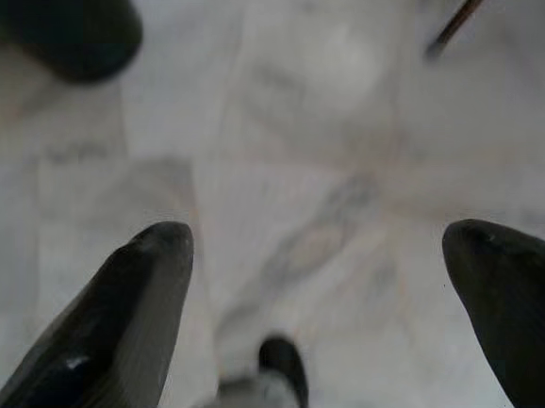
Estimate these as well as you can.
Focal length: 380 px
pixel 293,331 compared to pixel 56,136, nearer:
pixel 293,331
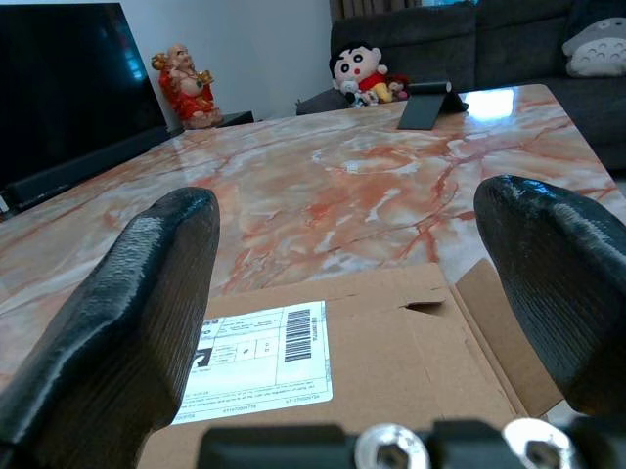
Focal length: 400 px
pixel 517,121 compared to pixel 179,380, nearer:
pixel 179,380
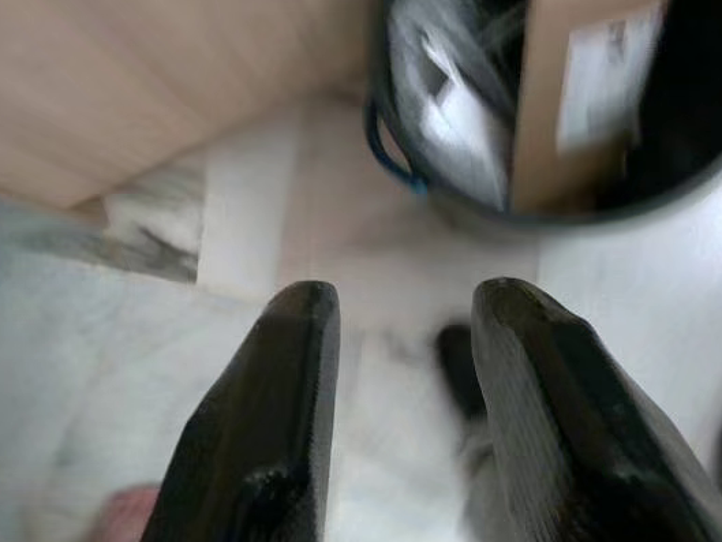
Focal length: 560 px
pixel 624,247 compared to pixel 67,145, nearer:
pixel 67,145
